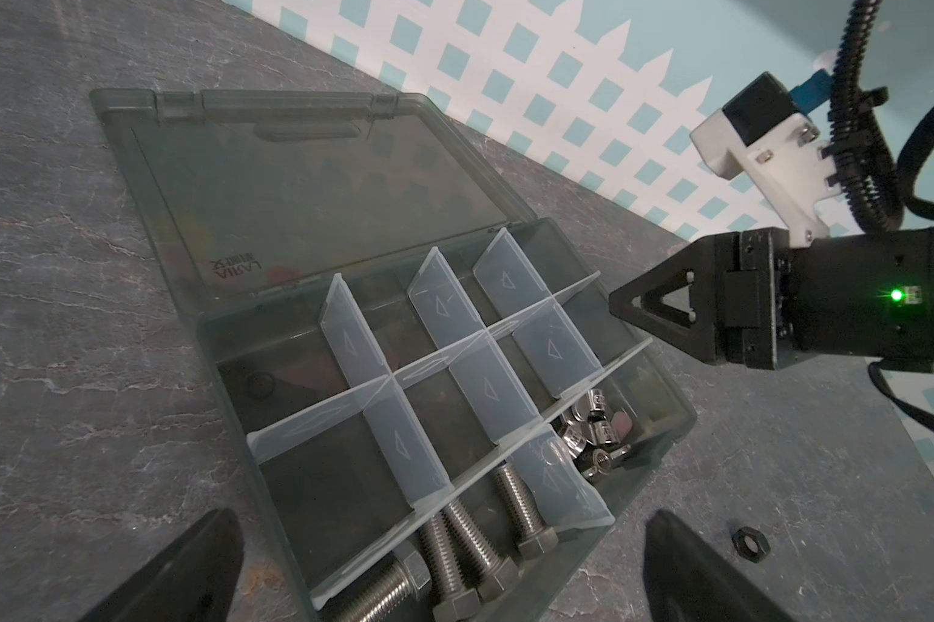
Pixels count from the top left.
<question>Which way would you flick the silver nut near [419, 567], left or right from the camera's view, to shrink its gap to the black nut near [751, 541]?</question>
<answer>right</answer>
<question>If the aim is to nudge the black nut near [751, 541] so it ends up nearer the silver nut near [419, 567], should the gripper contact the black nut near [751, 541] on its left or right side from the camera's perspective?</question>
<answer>right</answer>
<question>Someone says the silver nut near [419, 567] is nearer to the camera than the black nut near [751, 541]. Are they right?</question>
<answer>yes</answer>
